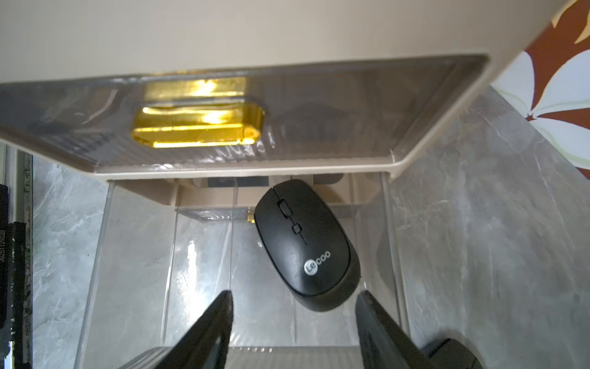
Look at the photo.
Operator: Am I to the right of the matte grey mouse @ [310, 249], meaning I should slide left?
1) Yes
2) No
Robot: 2
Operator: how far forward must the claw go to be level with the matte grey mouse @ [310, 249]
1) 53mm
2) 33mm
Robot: 1
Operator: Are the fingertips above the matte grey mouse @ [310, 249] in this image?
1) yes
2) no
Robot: 2
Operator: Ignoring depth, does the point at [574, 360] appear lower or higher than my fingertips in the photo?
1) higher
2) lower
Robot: 2
